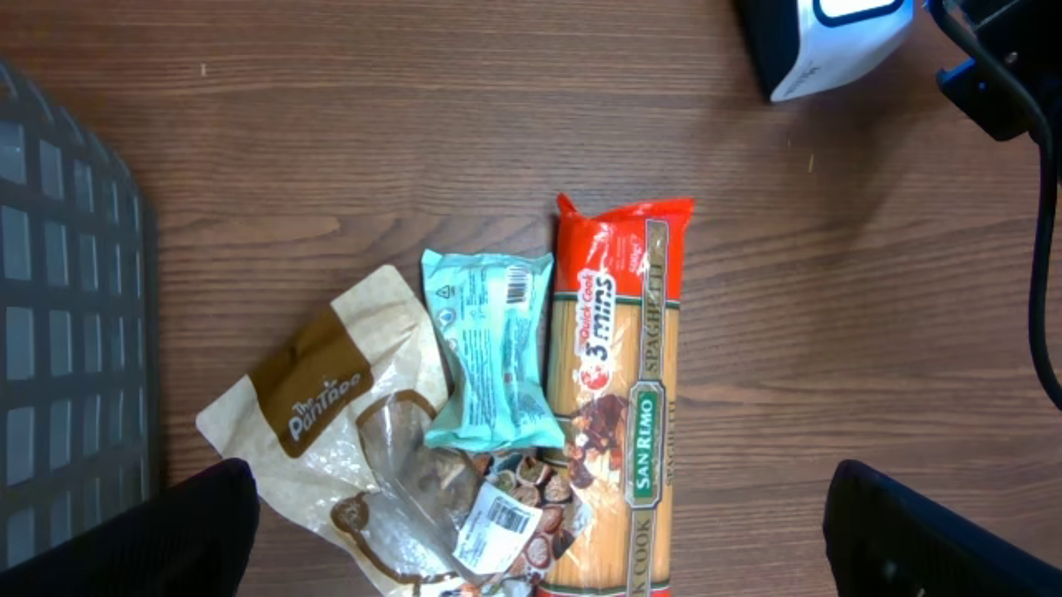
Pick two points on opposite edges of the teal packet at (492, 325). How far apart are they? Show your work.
Real size ≈ 12.3 cm
Edge pixels: (491, 254), (494, 450)
Apparent size = sqrt((494 - 491)^2 + (450 - 254)^2) = 196 px
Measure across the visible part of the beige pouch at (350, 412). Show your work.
Real size ≈ 15.6 cm
Edge pixels: (289, 340), (456, 538)
Apparent size = sqrt((456 - 289)^2 + (538 - 340)^2) = 259 px
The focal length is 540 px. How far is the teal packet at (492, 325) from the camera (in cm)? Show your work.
Distance from the camera = focal length * real size / apparent size = 540 * 12.3 / 196 = 33.9 cm
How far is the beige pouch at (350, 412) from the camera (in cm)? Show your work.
Distance from the camera = focal length * real size / apparent size = 540 * 15.6 / 259 = 32.5 cm
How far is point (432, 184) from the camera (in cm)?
36.2
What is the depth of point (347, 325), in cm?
32.6
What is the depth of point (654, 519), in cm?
34.3
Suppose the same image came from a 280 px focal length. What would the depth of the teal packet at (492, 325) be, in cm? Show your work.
Distance from the camera = focal length * real size / apparent size = 280 * 12.3 / 196 = 17.6 cm
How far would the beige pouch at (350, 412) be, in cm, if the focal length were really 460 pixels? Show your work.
Distance from the camera = focal length * real size / apparent size = 460 * 15.6 / 259 = 27.7 cm
